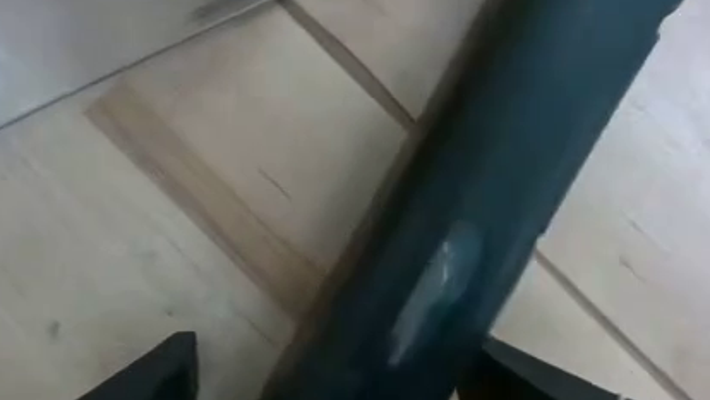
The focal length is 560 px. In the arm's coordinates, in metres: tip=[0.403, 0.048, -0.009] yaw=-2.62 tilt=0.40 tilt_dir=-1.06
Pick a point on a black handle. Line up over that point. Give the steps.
Black handle: at (427, 304)
Going straight down, the gripper lands at: (340, 361)
Gap right in the image ≈ 0.010 m
Gap up in the image ≈ 0.012 m
Image right, in the arm's axes = (cos(yaw), sin(yaw)) = (cos(-2.62), sin(-2.62)) = (-0.867, -0.498)
Image up, in the arm's axes = (-sin(yaw), cos(yaw)) = (0.498, -0.867)
Move = gap right * image right + gap up * image up = 0.010 * (-0.867, -0.498) + 0.012 * (0.498, -0.867) = (-0.003, -0.015) m
Target = tip + move = (0.403, 0.048) + (-0.003, -0.015) = (0.400, 0.033) m
Length of the move = sqrt((-0.003)^2 + (-0.015)^2) = 0.015 m
Lined up before the move (within 0.02 m)? 0.015 < 0.02, so yes
